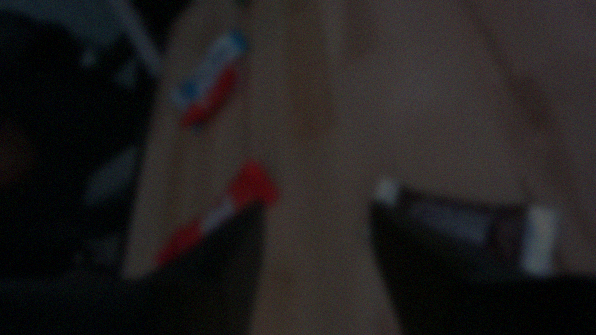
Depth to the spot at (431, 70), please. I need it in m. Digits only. 0.184
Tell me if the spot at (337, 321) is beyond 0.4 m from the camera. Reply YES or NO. NO
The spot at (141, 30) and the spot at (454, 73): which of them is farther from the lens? spot at (141, 30)
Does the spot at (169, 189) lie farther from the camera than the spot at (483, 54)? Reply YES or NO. YES
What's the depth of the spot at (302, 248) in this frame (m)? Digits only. 0.197
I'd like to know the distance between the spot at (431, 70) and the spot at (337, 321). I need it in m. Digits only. 0.157
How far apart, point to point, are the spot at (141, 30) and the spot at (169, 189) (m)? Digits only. 0.277
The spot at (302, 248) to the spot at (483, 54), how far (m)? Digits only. 0.157
